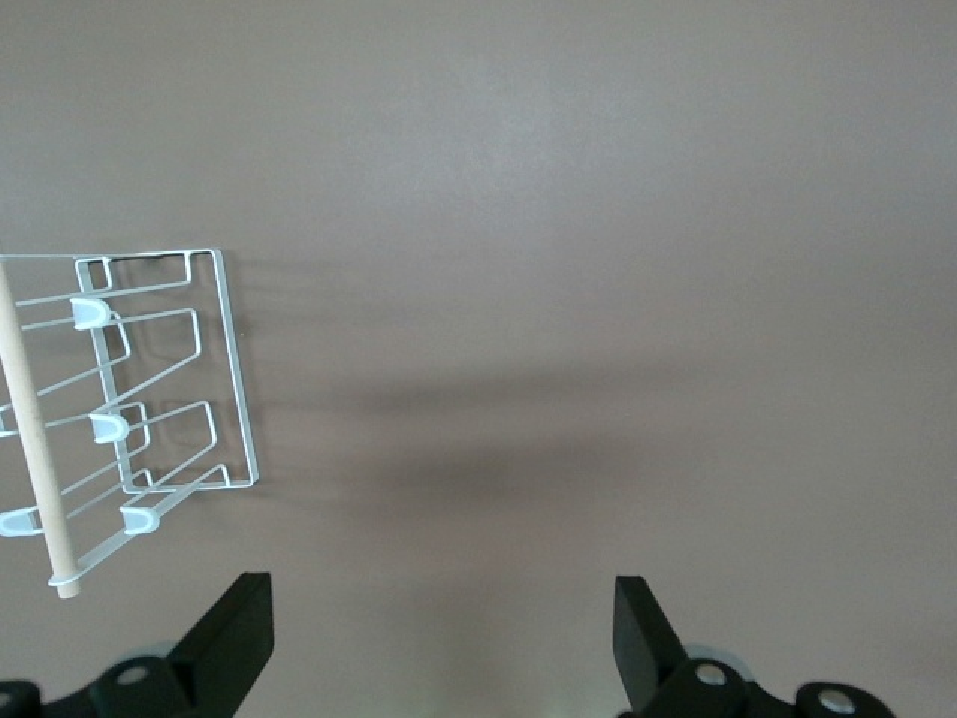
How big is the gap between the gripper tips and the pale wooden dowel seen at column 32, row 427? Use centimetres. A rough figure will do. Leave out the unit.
37
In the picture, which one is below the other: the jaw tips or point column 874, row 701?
point column 874, row 701
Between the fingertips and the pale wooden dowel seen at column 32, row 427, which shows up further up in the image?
the pale wooden dowel seen at column 32, row 427
